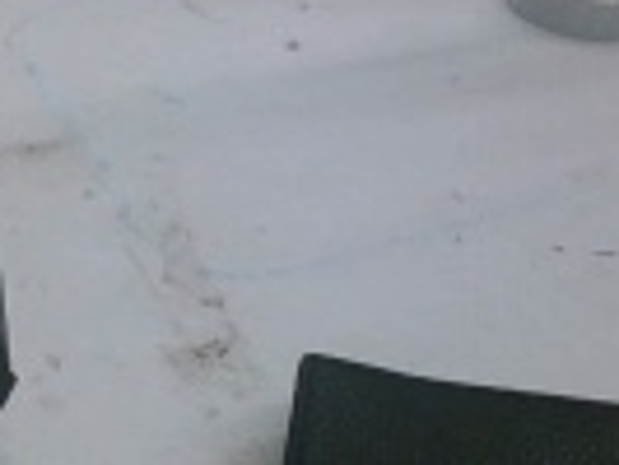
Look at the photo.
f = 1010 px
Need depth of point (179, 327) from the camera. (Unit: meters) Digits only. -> 0.243
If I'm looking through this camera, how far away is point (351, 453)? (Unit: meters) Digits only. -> 0.193
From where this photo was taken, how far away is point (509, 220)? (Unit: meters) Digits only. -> 0.287
